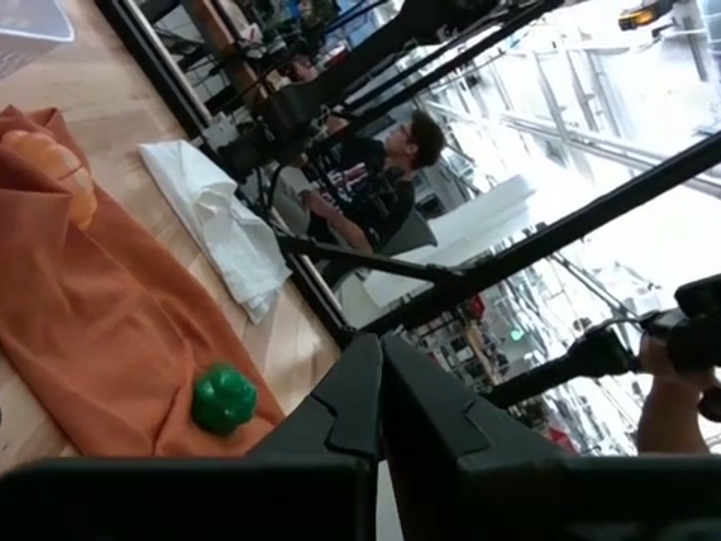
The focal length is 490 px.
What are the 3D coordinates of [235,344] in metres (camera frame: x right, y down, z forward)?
(-0.116, 0.068, 0.443)

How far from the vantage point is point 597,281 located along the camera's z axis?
420.4cm

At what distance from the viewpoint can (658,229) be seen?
12.553 feet

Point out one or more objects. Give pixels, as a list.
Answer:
- person [380,166]

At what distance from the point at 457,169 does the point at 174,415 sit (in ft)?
14.357

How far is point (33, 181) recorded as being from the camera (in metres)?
0.286

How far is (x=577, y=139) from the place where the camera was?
4.133 meters

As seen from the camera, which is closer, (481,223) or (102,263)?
(102,263)

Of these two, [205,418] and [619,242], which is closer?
[205,418]

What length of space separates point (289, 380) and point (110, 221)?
0.293 m

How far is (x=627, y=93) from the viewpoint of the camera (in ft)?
11.952

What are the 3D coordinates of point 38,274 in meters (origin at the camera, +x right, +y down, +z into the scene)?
(-0.183, 0.002, 0.268)

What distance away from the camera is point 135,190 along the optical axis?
48.1cm

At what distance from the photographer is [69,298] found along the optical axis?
0.293 m

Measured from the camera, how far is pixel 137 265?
1.263ft

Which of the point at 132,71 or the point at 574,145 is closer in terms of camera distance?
the point at 132,71

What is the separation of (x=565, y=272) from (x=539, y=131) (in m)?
1.253

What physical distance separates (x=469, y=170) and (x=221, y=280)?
163.60 inches
